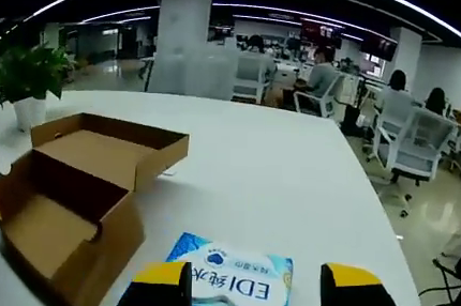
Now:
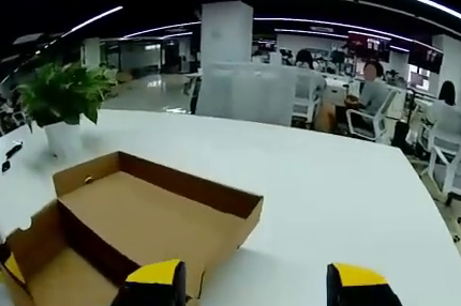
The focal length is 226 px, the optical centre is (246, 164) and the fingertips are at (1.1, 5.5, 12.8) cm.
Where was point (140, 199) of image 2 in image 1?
[99, 144]
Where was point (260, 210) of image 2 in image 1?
[187, 145]
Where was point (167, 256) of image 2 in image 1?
[117, 171]
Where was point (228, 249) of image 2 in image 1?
[159, 166]
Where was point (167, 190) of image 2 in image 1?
[120, 139]
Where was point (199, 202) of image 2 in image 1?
[143, 145]
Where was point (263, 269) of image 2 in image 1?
[193, 196]
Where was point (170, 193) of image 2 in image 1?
[122, 140]
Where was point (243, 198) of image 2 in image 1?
[173, 137]
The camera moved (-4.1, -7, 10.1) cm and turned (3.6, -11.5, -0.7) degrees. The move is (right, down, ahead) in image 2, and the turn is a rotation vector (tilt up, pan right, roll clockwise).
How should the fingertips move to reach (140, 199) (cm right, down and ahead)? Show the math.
Match in image 1: (99, 144)
Lens distortion: too large to triangulate
Depth by eye: about 32.1 cm
Right of the camera: about -16.4 cm
Down from the camera: about 5.5 cm
From the fingertips = (right, down, depth) - fingertips = (-16.4, 5.5, 32.1) - (1.1, 5.5, 12.8) = (-17.5, 0.0, 19.3) cm
Between the fingers? no
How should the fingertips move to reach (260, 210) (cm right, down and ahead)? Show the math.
Match in image 1: (187, 145)
Lens distortion: small
Without the rotation = (187, 145) rotated by (-3.6, 11.5, 0.7) degrees = (234, 159)
Disparity in y = 159 - 210 = -51 px
Pixels from centre = 159 - 164 = -5 px
Depth = (focal length * move down - pixels from centre * move ahead) / disparity = (226 * (-7) - (-5) * 10.1) / (-51) = (-1582 - (-50.5)) / (-51) = -1531.5 / (-51) = 30.0 cm
Right of the camera: about 2.0 cm
Down from the camera: about 6.2 cm
From the fingertips = (right, down, depth) - fingertips = (2.0, 6.2, 30.0) - (1.1, 5.5, 12.8) = (0.9, 0.7, 17.2) cm
Between the fingers? no
